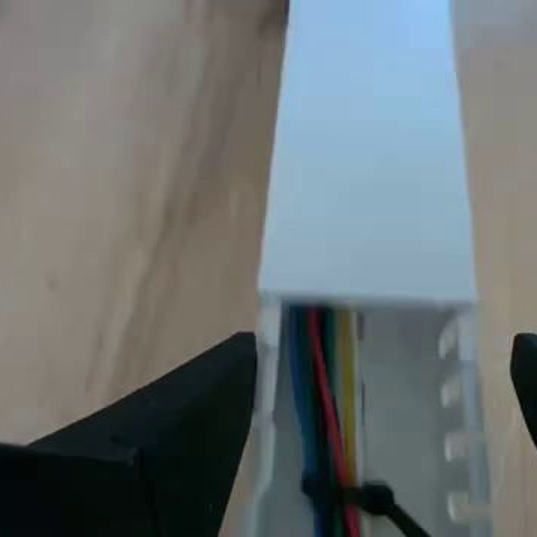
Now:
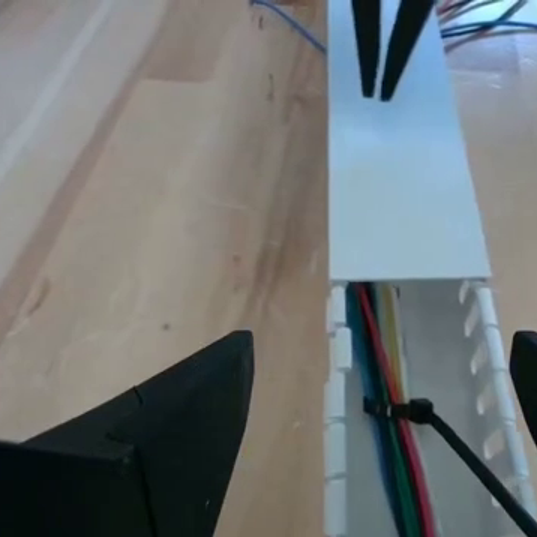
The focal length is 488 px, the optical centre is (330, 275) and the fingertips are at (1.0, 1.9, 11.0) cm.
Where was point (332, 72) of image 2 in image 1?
out of view
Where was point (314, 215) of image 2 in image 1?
[238, 145]
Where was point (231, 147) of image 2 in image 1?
[139, 59]
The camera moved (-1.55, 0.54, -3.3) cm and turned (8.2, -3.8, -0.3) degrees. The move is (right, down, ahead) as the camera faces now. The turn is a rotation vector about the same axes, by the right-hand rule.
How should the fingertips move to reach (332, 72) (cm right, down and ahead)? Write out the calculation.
Match in image 1: out of view, so can't triangulate
Depth by eye ≈ 19.6 cm
Right of the camera = (x - centre x) * depth / focal length = (332 - 330) * 19.6 / 488 = 0.1 cm
Down from the camera = (y - centre y) * depth / focal length = (72 - 275) * 19.6 / 488 = -8.2 cm
Offset = (right, down, depth) - fingertips = (0.1, -8.2, 19.6) - (1.0, 1.9, 11.0) = (-0.9, -10.1, 8.6) cm
Between the fingers? no
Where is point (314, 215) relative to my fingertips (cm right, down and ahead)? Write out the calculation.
Match in image 1: (238, 145)
Lens distortion: small
Corrected for the turn = (238, 145) rotated by (-8.2, 3.8, 0.3) degrees = (274, 218)
Shift in x = 274 - 314 = -40 px
Pixels from centre = 274 - 330 = -56 px
Depth = (focal length * move right - pixels from centre * move ahead) / shift = (488 * (-1.55) - (-56) * (-3.3)) / (-40) = (-756.4 - 184.8) / (-40) = -941.2 / (-40) = 23.5 cm
Right of the camera = (x - centre x) * depth / focal length = (314 - 330) * 23.5 / 488 = -0.8 cm
Down from the camera = (y - centre y) * depth / focal length = (215 - 275) * 23.5 / 488 = -2.9 cm
Offset = (right, down, depth) - fingertips = (-0.8, -2.9, 23.5) - (1.0, 1.9, 11.0) = (-1.8, -4.8, 12.5) cm
Between the fingers? no
